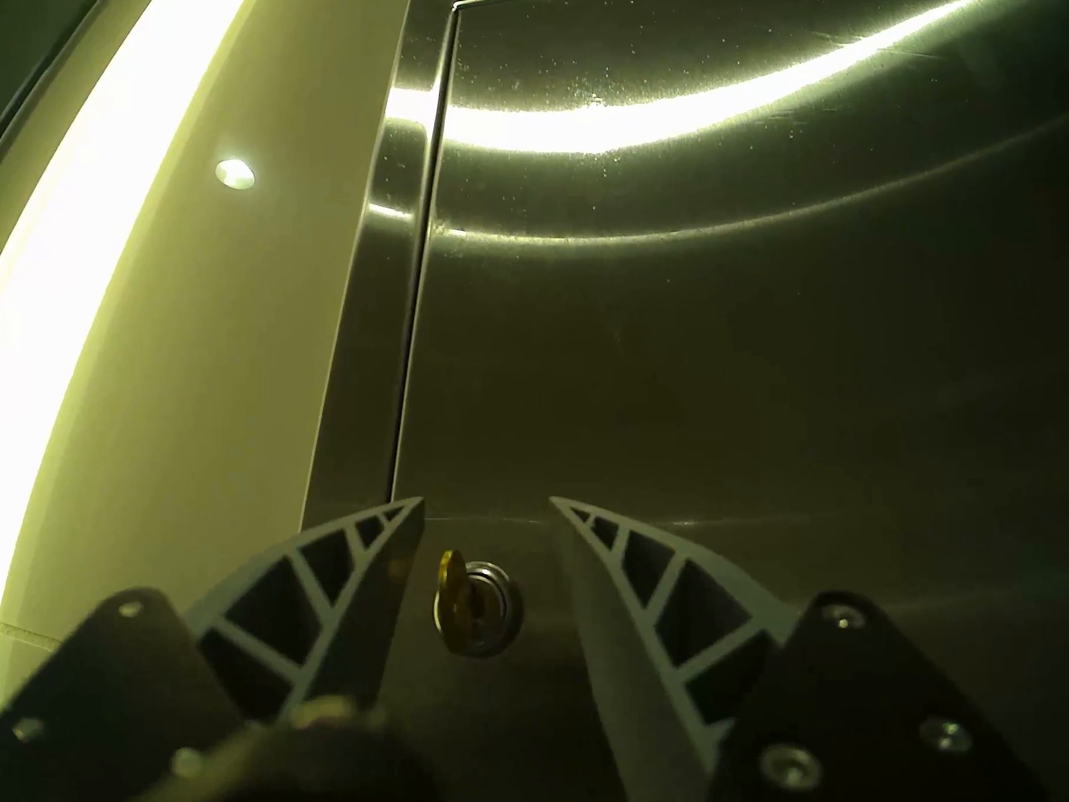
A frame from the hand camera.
> I'm curious how wide the round chrome lock is. Tell me briefly.
About 2.2 centimeters, judging by the image.
> What is the distance between the camera and the round chrome lock? Tell me briefly.
The camera is 13.5 centimeters from the round chrome lock.
